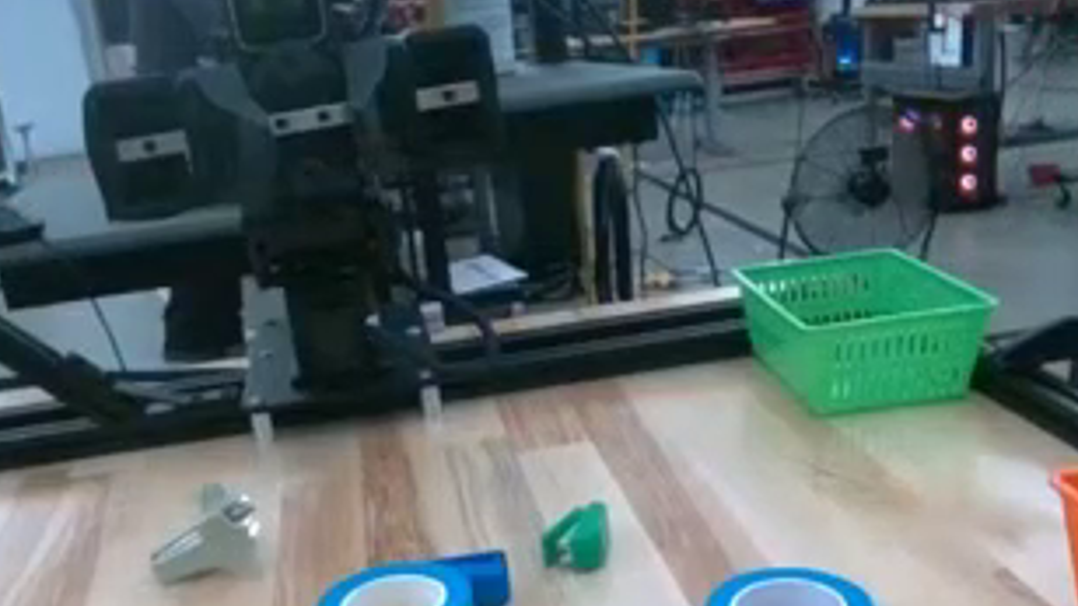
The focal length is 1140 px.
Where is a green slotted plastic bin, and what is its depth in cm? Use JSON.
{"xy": [866, 327], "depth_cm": 62.3}
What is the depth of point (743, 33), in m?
4.866
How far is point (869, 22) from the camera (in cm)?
483.9
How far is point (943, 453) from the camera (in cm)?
57.9
